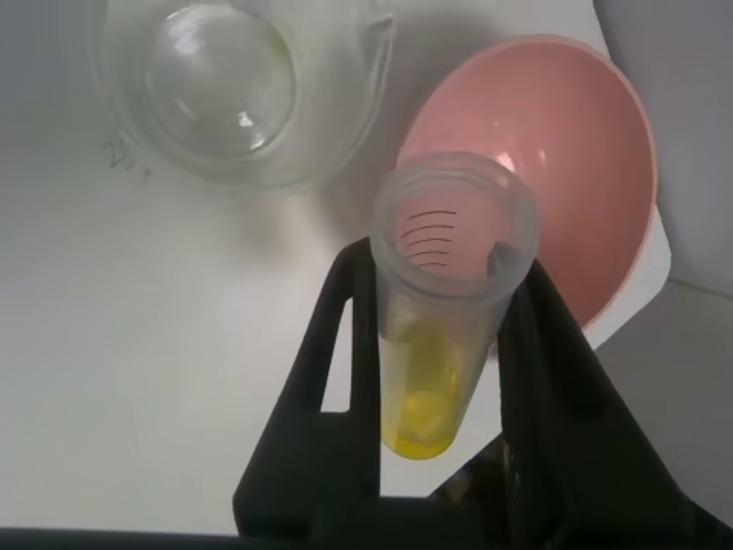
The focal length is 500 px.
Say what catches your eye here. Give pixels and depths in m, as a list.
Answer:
- tube [442, 306]: 0.100 m

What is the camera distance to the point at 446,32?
0.862 ft

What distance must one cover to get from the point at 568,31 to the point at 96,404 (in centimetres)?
33.0

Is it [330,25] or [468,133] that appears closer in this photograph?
[330,25]

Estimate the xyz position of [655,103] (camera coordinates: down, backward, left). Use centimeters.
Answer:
(-10.6, -29.6, -17.9)

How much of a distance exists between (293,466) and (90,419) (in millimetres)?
224

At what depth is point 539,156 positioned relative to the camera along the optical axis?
0.278 metres

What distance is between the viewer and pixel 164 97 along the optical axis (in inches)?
8.88

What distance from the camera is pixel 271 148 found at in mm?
247

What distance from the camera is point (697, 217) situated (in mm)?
328

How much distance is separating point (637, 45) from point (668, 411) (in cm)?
40.3

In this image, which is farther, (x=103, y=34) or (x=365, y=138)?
(x=365, y=138)

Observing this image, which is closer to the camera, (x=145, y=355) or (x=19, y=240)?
(x=19, y=240)

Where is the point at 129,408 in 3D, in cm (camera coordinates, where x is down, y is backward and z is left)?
(6.8, -25.8, 12.1)

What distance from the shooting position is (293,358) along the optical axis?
0.283 meters

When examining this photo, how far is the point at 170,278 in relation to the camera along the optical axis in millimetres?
249

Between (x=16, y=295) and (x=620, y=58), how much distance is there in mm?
350

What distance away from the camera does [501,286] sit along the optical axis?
0.323 feet
